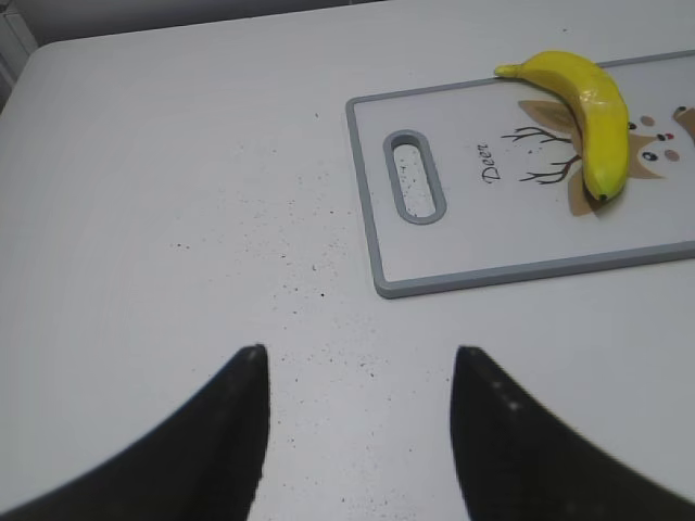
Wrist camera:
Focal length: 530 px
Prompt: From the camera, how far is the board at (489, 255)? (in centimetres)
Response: It's 38.7 cm away.

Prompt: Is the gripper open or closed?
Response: The gripper is open, with a wide gap between its two fingers.

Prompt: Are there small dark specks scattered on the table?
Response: Yes, there are many small dark specks on the table.

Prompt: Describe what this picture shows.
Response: A yellow banana lies on a white, grey-edged board with a deer design, on a white speckled table, with two dark gripper fingers in the foreground.

